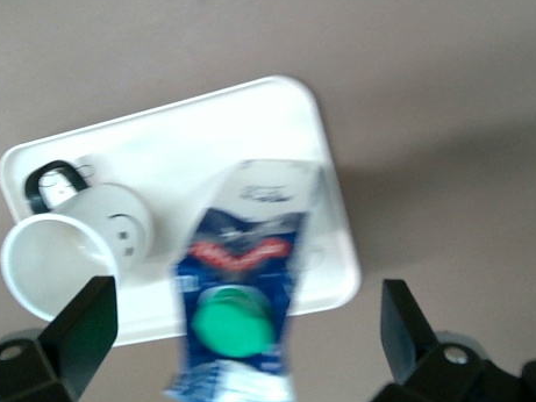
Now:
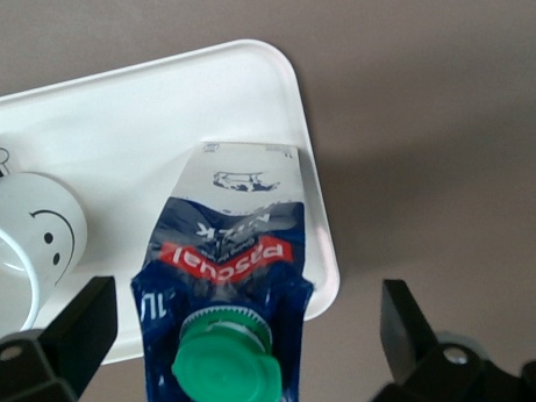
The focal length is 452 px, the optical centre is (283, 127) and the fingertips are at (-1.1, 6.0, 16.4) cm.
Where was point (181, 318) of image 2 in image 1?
[207, 293]
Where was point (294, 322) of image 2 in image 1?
[282, 300]
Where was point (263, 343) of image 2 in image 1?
[261, 311]
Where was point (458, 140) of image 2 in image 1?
[465, 152]
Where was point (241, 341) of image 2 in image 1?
[246, 309]
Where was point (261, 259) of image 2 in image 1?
[266, 254]
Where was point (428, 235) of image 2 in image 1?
[440, 238]
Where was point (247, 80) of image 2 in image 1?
[275, 108]
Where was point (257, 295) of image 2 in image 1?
[261, 279]
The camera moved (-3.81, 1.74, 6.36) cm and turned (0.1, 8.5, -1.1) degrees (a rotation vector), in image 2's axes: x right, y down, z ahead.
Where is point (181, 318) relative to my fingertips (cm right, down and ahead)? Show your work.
Match in image 1: (207, 293)
Lens distortion: small
Corrected for the turn = (207, 293) rotated by (-0.1, -8.5, 1.1) degrees = (132, 298)
Parallax in x = 132 − 181 = -49 px
Pixels from centre = 132 − 283 = -151 px
Depth = (focal length × move right − pixels from centre × move ahead) / parallax = (452 × (-3.81) − (-151) × 6.36) / (-49) = (-1722.12 − (-960.36)) / (-49) = -761.76 / (-49) = 15.5 cm
Right of the camera = (x − centre x) × depth / focal length = (181 − 283) × 15.5 / 452 = -3.5 cm
Down from the camera = (y − centre y) × depth / focal length = (318 − 127) × 15.5 / 452 = 6.5 cm
Offset = (right, down, depth) − fingertips = (-3.5, 6.5, 15.5) − (-1.1, 6.0, 16.4) = (-2.4, 0.5, -0.9) cm
Is that point where the fingertips would close? maybe
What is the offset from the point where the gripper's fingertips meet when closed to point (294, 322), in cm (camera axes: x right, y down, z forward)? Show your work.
Match in image 1: (282, 300)
Lens distortion: small
Corrected for the turn = (282, 300) rotated by (-0.1, -8.5, 1.1) degrees = (211, 302)
Parallax in x = 211 − 294 = -83 px
Pixels from centre = 211 − 283 = -72 px
Depth = (focal length × move right − pixels from centre × move ahead) / parallax = (452 × (-3.81) − (-72) × 6.36) / (-83) = (-1722.12 − (-457.92)) / (-83) = -1264.2 / (-83) = 15.2 cm
Right of the camera = (x − centre x) × depth / focal length = (294 − 283) × 15.2 / 452 = 0.4 cm
Down from the camera = (y − centre y) × depth / focal length = (322 − 127) × 15.2 / 452 = 6.6 cm
Offset = (right, down, depth) − fingertips = (0.4, 6.6, 15.2) − (-1.1, 6.0, 16.4) = (1.5, 0.6, -1.2) cm
Is that point where the fingertips would close? yes
